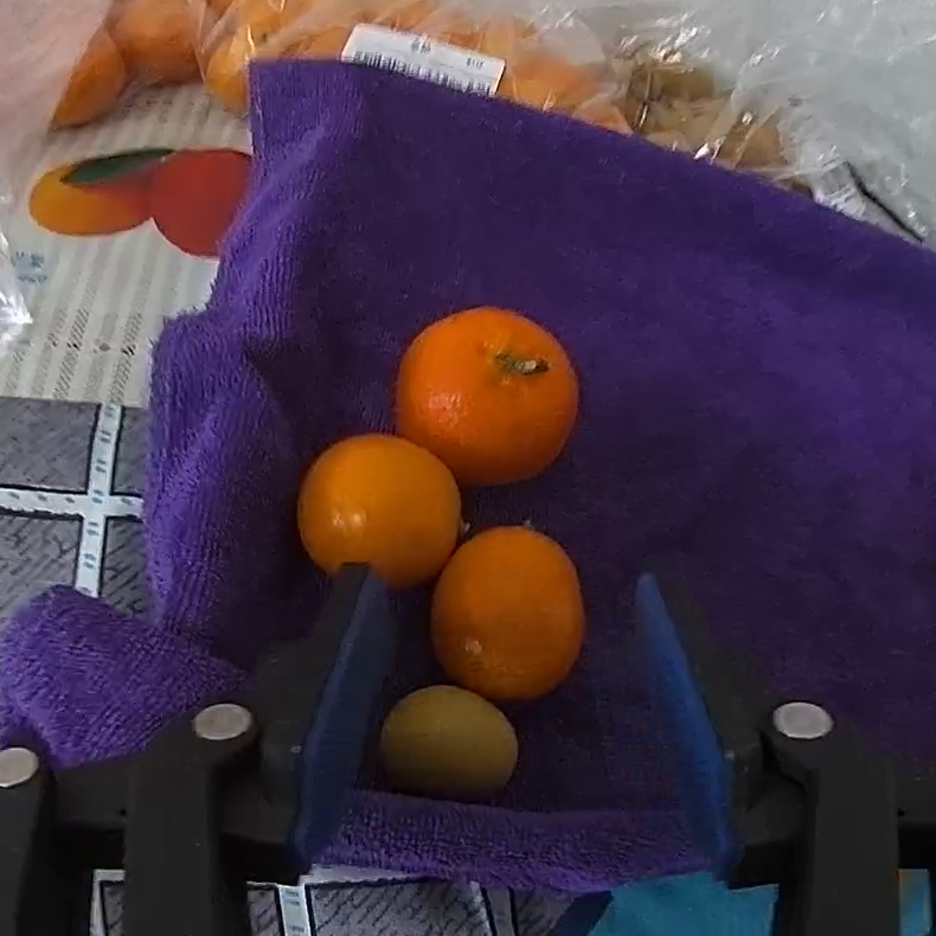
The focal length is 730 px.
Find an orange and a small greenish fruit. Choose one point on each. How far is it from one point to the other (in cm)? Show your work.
Orange: pixel (508, 613), depth: about 13.3 cm
Small greenish fruit: pixel (449, 743), depth: about 12.2 cm
Offset in the image plane: about 2.5 cm
Depth offset = 13.3 - 12.2 = 1.1 cm
Straight-line distance = sqrt(offset in the image plane^2 + depth offset^2) = sqrt(2.5^2 + 1.1^2) = 2.7 cm
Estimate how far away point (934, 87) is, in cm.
29.0
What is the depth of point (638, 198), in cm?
23.2
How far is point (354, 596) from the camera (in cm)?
10.1
